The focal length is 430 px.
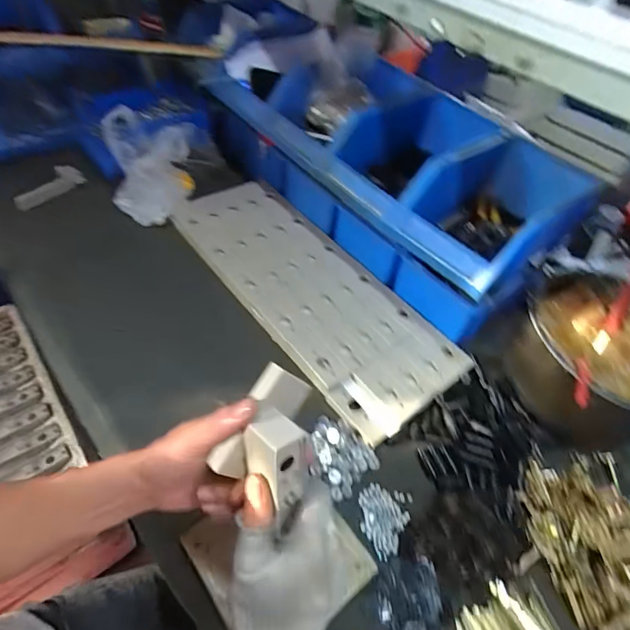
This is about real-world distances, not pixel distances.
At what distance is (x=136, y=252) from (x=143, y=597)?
553 millimetres

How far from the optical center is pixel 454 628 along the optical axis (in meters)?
0.443

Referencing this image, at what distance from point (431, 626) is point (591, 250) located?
75.8cm

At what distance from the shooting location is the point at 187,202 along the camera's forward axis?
0.810 metres

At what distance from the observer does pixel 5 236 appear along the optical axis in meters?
0.770

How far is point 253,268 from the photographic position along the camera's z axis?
71.7cm

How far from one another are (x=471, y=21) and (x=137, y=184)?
0.560 m

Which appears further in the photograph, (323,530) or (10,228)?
(10,228)

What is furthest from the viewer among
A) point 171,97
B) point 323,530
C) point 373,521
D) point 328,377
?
point 171,97

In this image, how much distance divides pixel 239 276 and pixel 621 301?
0.585 metres

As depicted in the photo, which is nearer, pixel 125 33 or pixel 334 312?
pixel 334 312

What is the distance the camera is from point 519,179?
65.4 centimetres

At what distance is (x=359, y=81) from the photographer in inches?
26.47

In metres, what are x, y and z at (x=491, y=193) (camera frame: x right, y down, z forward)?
(0.279, -0.191, 0.670)

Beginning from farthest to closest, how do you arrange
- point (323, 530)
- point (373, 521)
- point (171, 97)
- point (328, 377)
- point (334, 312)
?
point (171, 97), point (334, 312), point (328, 377), point (373, 521), point (323, 530)

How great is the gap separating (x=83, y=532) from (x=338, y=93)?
68.6 centimetres

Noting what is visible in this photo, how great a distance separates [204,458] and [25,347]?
0.679 meters

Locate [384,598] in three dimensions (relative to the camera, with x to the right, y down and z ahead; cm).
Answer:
(7.2, 29.3, 44.7)

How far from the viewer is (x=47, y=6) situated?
2.581 ft

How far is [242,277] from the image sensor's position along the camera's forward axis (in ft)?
2.334

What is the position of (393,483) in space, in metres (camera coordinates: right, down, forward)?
(0.098, 0.210, 0.536)

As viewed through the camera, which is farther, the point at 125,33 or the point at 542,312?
the point at 125,33

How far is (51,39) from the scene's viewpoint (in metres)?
0.784
